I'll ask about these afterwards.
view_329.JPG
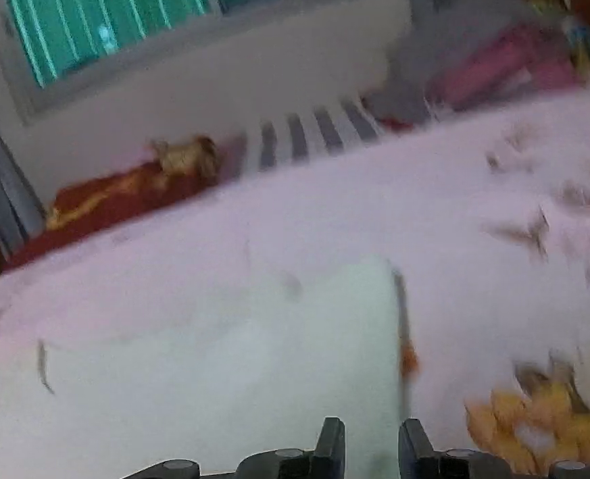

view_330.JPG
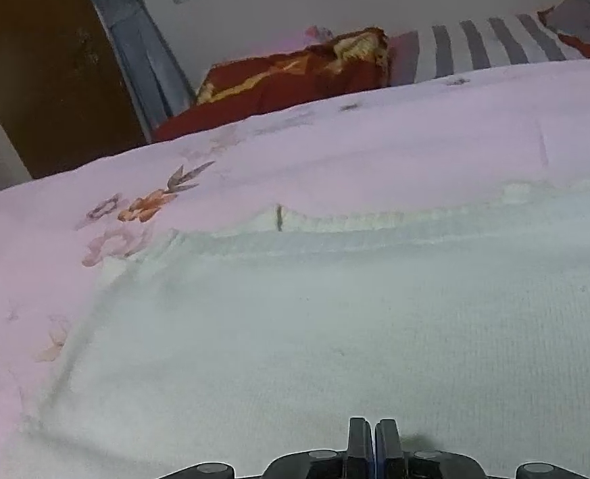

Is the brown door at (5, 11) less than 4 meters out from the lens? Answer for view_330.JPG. Yes
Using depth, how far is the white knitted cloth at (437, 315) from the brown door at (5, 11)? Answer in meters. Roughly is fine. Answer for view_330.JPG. Best guess: 2.32 meters.
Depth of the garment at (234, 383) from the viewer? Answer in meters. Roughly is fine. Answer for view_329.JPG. 0.26 meters or so.
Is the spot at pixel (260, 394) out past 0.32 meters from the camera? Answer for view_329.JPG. No
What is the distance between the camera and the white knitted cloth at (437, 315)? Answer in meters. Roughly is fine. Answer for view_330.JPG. Maybe 0.22 meters.
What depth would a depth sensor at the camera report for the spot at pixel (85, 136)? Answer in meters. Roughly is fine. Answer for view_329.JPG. About 1.81 meters from the camera.
